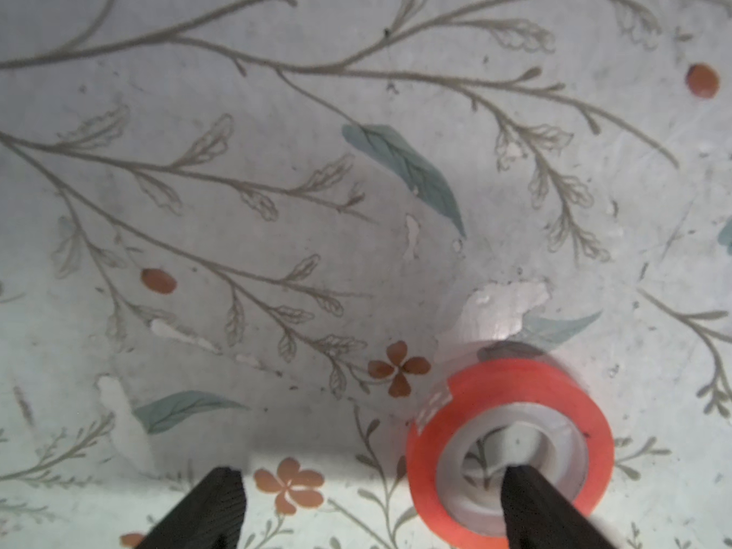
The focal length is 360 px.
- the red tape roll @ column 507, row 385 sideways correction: right: 1.2 inches
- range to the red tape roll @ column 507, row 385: 3.6 inches
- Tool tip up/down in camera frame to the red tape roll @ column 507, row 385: up
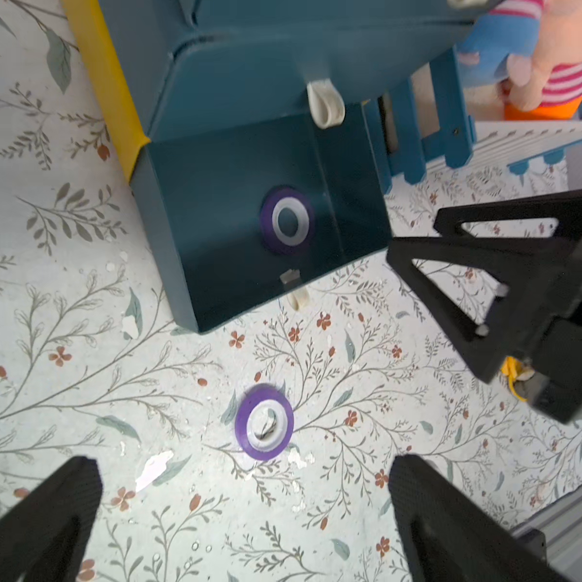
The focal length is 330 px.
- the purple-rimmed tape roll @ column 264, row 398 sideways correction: right: 0.4 inches
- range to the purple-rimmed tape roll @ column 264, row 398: 10.8 inches
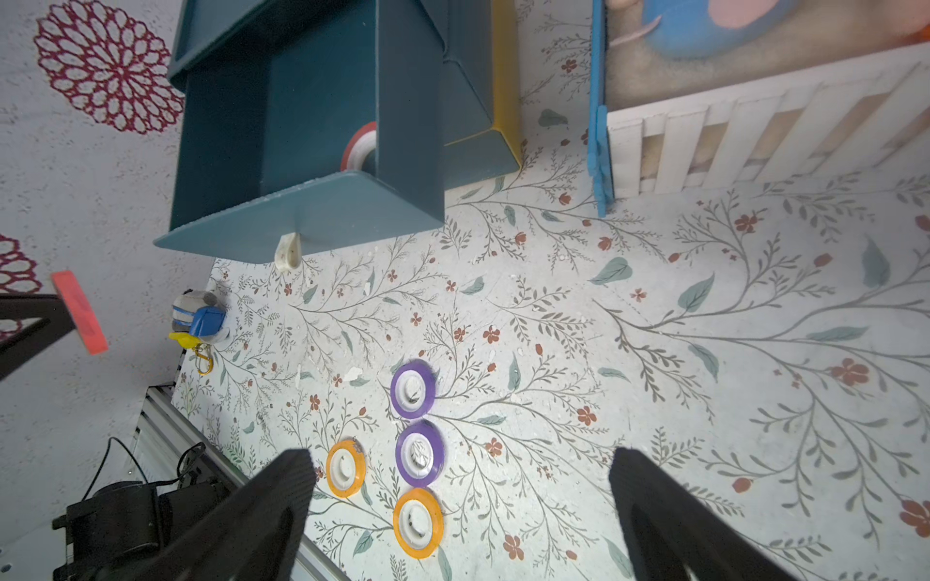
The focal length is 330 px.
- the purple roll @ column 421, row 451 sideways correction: left: 1.7 inches
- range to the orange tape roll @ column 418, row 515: 12.8 inches
